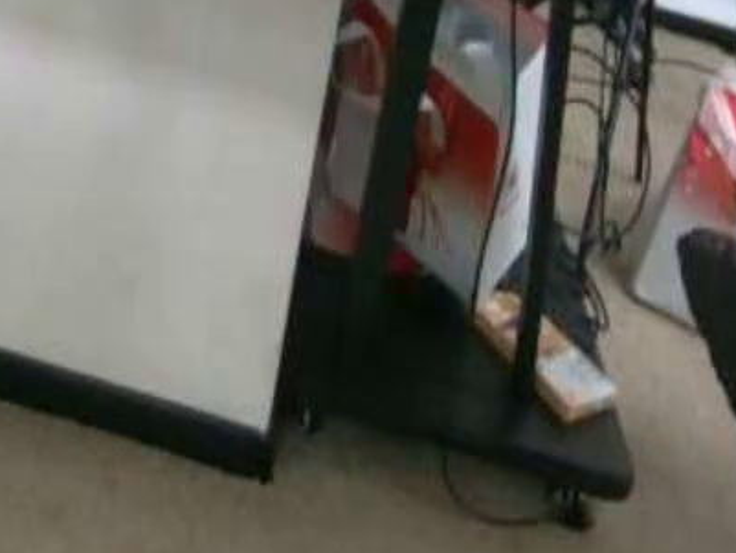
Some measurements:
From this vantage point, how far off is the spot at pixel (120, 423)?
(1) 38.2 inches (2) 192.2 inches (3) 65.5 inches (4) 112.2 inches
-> 1
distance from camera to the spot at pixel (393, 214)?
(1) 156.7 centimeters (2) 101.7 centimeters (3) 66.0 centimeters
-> 2
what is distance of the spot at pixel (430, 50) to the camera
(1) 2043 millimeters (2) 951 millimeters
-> 2
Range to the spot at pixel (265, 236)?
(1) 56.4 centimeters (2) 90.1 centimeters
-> 2
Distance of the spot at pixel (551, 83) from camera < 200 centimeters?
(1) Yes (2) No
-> 1
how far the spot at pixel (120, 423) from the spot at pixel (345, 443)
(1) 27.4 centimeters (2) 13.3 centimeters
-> 1
